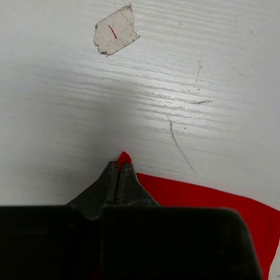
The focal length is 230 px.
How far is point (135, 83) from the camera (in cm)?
14.3
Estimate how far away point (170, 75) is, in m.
0.143
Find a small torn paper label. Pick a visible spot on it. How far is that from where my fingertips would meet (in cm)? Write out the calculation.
Where the fingertips would meet: at (121, 168), depth ≈ 14.9 cm
Small torn paper label: at (116, 30), depth ≈ 13.7 cm
Ahead = object depth - fingertip depth = 13.7 - 14.9 = -1.2 cm
Right of the fingertips ≈ -0.3 cm
Down from the fingertips ≈ -8.4 cm
Total distance = √(ahead² + right² + down²) = √((-1.2)² + (-0.3)² + (-8.4)²) = 8.5 cm
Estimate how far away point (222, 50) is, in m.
0.142
